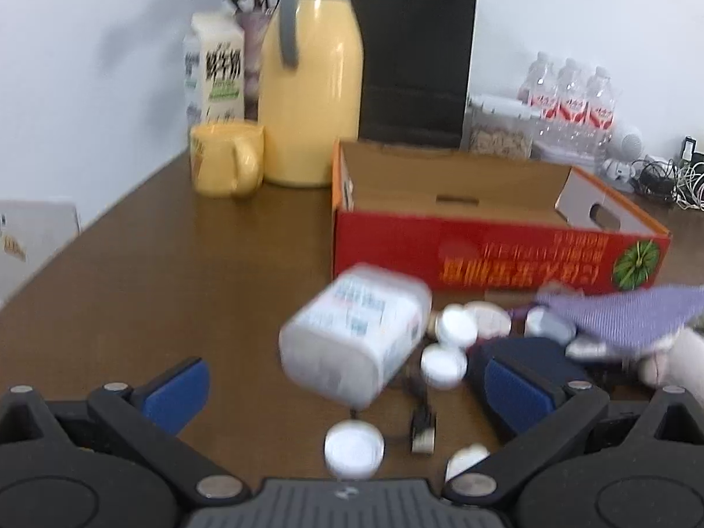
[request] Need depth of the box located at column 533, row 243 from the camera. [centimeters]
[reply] It's about 33.6 cm away.
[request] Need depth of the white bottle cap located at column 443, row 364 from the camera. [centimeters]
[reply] It's about 26.8 cm away.
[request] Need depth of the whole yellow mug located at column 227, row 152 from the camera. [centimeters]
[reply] It's about 49.6 cm away.
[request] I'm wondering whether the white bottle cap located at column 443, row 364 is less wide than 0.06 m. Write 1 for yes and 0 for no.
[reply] 1
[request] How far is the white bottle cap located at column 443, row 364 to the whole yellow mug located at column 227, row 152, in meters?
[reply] 0.362 m or so.
